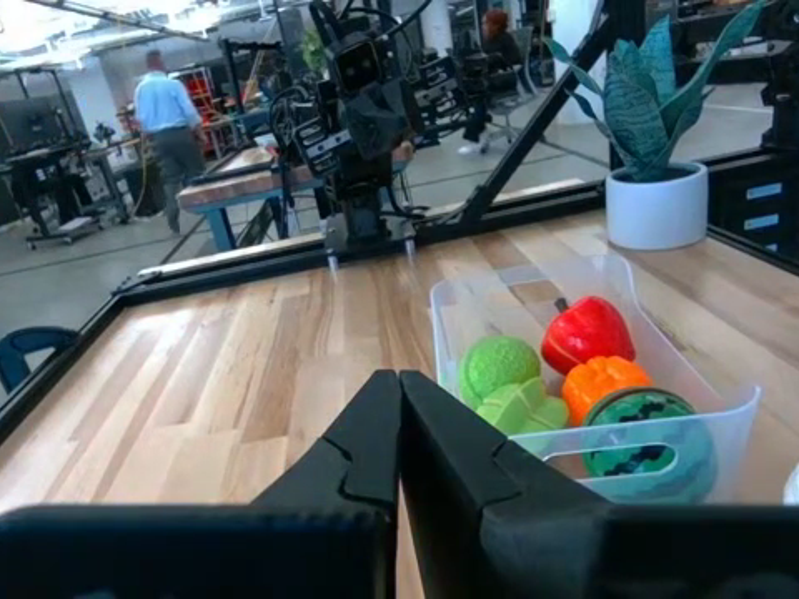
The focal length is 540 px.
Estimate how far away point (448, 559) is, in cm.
7.1
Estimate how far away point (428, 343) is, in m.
0.496
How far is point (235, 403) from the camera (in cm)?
47.2
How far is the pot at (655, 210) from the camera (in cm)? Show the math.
Actual size ≈ 7.0 cm
Edges: (657, 182), (657, 248)
Size in the image = 248 - 182 = 66 px
Depth = focal length * actual size / size in the image = 540 * 7.0 / 66 = 57.3 cm
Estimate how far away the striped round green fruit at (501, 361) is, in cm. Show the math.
Actual size ≈ 5.4 cm
Edges: (459, 384), (530, 346)
Size in the image = sqrt((530 - 459)^2 + (384 - 346)^2) = 81 px
Depth = focal length * actual size / size in the image = 540 * 5.4 / 81 = 36.0 cm
